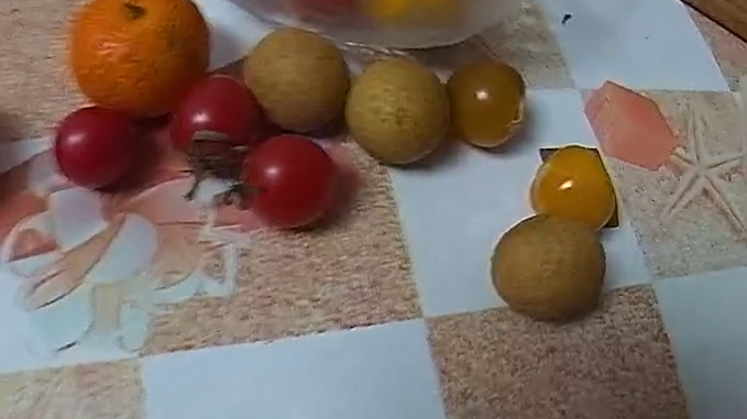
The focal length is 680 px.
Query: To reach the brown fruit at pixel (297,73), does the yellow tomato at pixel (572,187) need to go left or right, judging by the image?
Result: Left
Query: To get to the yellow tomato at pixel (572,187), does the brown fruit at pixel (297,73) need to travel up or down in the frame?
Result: Down
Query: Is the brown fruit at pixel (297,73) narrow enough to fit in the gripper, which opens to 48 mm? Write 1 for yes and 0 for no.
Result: 1
